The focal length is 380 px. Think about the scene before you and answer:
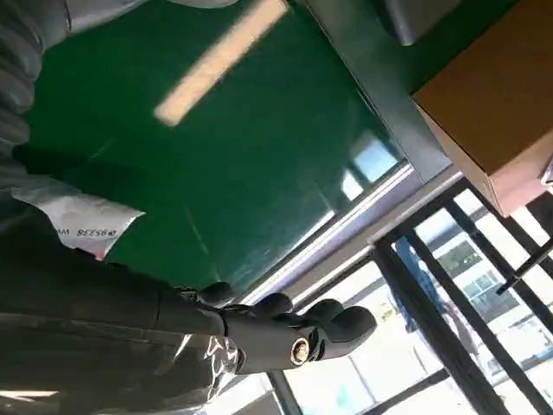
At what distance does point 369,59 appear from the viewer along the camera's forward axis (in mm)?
326

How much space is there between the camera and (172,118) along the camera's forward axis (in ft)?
0.978

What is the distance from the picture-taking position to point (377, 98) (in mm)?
378

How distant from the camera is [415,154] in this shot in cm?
52.0

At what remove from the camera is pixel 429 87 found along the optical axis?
1.249 feet

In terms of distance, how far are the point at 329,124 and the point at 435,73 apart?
117mm

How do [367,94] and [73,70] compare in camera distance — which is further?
[367,94]

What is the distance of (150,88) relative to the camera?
0.874 ft

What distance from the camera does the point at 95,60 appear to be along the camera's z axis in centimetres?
23.1

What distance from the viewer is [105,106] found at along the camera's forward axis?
261mm

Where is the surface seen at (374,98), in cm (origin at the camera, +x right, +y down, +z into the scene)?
(9.9, -11.0, 37.6)

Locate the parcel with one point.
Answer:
(77,222)

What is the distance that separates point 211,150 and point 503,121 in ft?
0.873

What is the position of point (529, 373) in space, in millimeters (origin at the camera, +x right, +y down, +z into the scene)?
(1594, 1050, 2319)

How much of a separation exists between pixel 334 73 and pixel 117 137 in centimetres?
19.7

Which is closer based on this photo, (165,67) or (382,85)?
(165,67)

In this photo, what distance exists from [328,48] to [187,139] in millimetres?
143
